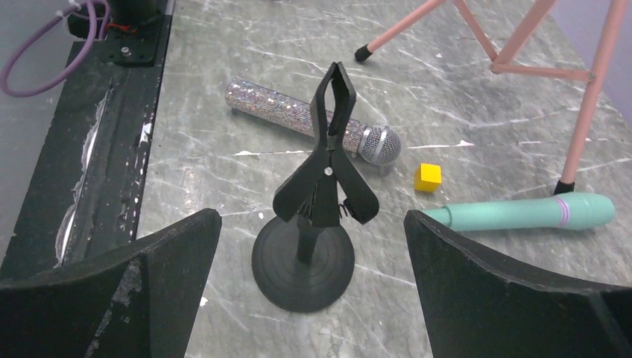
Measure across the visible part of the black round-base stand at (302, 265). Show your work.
Real span ≈ 10.8 cm
Edges: (252, 252), (350, 278)
Apparent span = √((350 - 252)² + (278 - 252)²) = 101 px
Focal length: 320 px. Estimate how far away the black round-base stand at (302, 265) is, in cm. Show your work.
Depth = focal length × real span / apparent span = 320 × 10.8 / 101 = 34.2 cm
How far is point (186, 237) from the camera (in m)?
0.12
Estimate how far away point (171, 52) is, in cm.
48.4
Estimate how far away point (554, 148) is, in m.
0.47
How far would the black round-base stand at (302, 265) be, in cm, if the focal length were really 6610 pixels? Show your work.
Depth = focal length × real span / apparent span = 6610 × 10.8 / 101 = 706.8 cm
